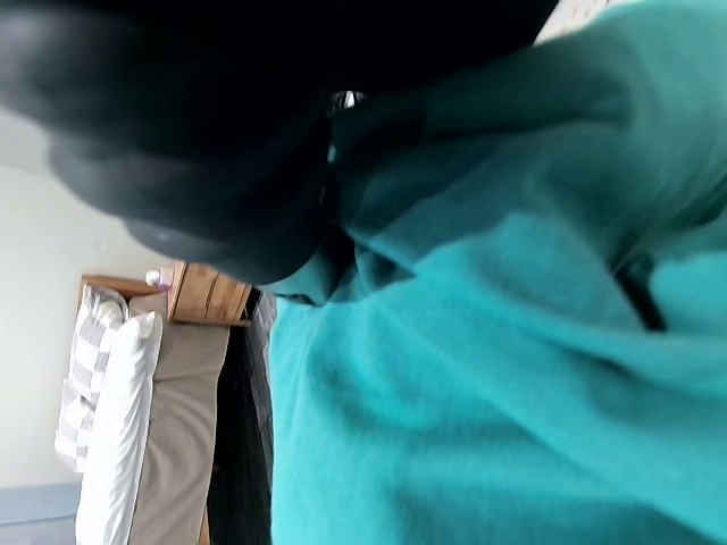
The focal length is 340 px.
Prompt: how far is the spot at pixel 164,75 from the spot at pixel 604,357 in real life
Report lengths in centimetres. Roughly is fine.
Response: 12 centimetres

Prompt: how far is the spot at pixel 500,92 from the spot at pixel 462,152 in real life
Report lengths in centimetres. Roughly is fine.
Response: 2 centimetres

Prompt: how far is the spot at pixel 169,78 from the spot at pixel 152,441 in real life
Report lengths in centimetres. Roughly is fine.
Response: 137 centimetres

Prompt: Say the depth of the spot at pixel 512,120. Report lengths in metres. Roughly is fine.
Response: 0.10 metres

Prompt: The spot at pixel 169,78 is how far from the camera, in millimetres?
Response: 83 millimetres

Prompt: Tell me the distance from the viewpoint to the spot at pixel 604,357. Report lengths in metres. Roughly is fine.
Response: 0.07 metres

